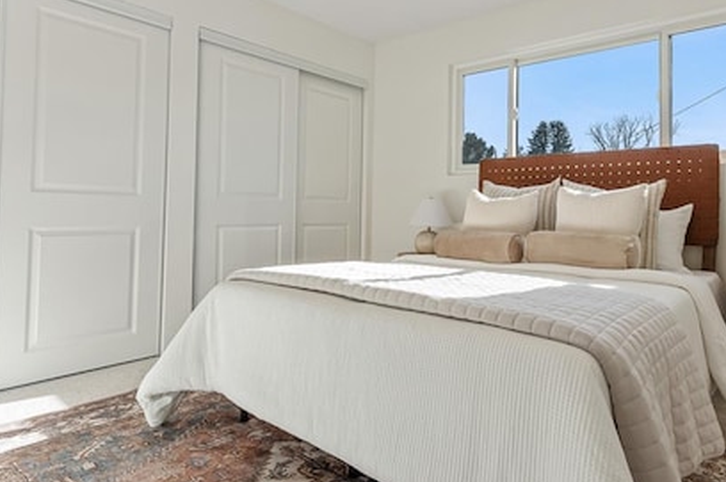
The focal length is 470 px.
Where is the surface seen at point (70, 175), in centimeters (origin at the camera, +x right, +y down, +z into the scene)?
(-151, -36, 268)

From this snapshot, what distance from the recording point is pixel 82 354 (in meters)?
2.80

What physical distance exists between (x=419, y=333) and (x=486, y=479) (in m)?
0.36

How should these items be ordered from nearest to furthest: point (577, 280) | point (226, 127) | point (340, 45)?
point (577, 280)
point (226, 127)
point (340, 45)

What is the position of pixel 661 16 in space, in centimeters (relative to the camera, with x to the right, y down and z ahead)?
(181, -136, 258)

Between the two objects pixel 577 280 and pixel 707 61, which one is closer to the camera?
pixel 577 280

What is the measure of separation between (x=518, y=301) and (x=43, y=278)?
8.02 feet

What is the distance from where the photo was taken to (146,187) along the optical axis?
2.97 m

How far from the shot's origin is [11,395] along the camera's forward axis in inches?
97.9

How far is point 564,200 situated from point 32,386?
2.87 m

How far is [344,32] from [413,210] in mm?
1635

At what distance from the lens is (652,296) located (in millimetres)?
1566

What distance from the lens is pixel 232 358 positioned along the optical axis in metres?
1.82

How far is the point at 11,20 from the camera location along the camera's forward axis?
245 centimetres

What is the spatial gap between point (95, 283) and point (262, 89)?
1.66 metres

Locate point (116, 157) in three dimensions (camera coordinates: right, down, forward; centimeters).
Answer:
(-136, -49, 284)

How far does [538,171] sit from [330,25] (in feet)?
6.83

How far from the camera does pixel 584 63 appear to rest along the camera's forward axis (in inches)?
121

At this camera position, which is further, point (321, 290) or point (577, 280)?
point (577, 280)

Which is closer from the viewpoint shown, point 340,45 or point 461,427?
point 461,427

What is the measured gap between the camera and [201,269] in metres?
3.32

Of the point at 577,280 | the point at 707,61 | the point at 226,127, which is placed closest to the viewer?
the point at 577,280

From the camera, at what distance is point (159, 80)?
2965mm
